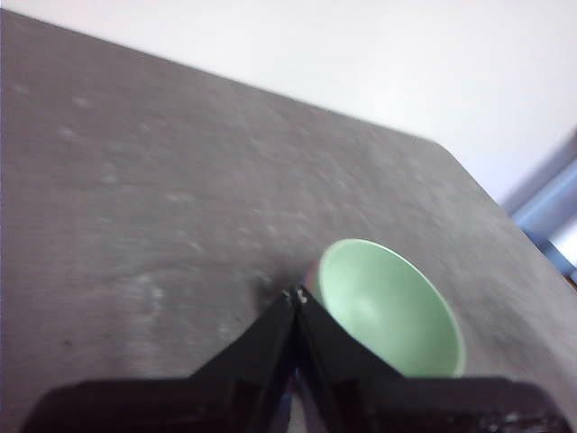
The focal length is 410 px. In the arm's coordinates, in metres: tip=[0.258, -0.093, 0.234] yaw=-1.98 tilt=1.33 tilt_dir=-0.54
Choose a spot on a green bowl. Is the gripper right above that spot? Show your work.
Green bowl: pixel (373, 292)
Where the gripper would land: below the picture
Error right in the picture ≈ 0.173 m
Error up in the picture ≈ 0.206 m
Picture right, in the arm's axes = (cos(yaw), sin(yaw)) = (cos(-1.98), sin(-1.98)) = (-0.398, -0.917)
Picture up, in the arm's axes = (-sin(yaw), cos(yaw)) = (0.917, -0.398)
Move = error right * picture right + error up * picture up = 0.173 * (-0.398, -0.917) + 0.206 * (0.917, -0.398) = (0.120, -0.241) m
New position = tip + move = (0.258, -0.093) + (0.120, -0.241) = (0.378, -0.334) m
Length of the move = sqrt(0.120^2 + (-0.241)^2) = 0.269 m
Lined up (within 0.02 m)? 0.269 >= 0.02, so no
